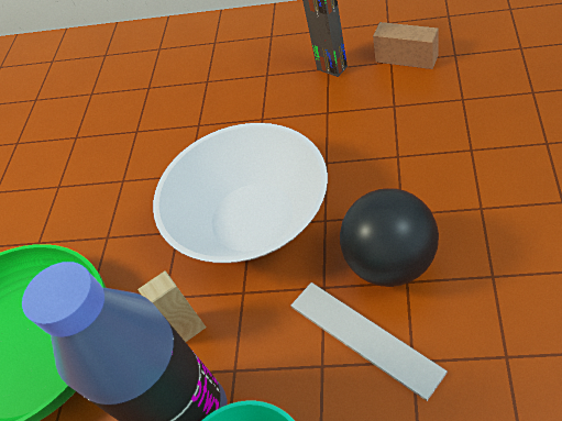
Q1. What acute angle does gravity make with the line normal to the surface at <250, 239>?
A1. Approx. 0°.

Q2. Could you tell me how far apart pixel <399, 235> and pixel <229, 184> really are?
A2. Approx. 0.172m.

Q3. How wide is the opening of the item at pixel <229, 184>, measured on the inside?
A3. Approx. 0.121m.

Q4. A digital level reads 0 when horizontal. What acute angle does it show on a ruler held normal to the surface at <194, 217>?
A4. Approx. 40°.

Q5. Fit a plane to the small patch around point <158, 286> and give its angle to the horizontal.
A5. Approx. 0°.

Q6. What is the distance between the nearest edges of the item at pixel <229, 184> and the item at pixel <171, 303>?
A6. Approx. 0.021m.

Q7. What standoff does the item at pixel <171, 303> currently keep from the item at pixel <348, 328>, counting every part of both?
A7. Approx. 0.062m.

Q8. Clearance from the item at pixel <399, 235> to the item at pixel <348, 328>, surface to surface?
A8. Approx. 0.022m.

